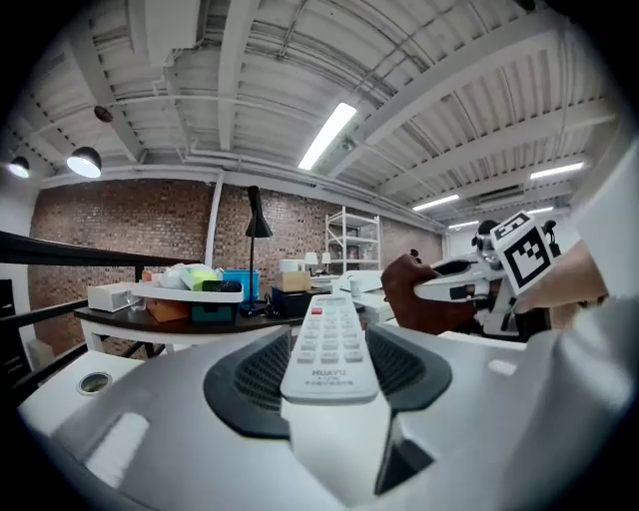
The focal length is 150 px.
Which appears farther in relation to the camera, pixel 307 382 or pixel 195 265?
pixel 195 265

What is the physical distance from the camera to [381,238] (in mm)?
3931

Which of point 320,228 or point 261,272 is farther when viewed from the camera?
point 320,228

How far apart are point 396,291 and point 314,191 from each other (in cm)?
316.8

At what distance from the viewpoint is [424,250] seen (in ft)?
16.700

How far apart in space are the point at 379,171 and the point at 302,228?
2.047m

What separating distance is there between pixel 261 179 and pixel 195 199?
1226 millimetres

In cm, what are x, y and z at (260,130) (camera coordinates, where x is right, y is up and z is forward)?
(-96.3, 187.5, 185.2)

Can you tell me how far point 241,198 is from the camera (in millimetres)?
2398

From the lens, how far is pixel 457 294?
0.142 meters

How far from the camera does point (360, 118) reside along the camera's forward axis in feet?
5.480

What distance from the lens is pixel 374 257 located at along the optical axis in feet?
11.126

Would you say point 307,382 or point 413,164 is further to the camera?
point 413,164

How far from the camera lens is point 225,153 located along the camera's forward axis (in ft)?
5.952

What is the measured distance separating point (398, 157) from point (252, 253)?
3093mm

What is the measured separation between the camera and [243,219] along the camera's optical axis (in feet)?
7.873

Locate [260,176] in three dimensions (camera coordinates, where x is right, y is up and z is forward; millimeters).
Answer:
(-1186, 1436, 2564)

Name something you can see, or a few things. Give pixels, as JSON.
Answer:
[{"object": "white remote control", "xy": [323, 347]}]
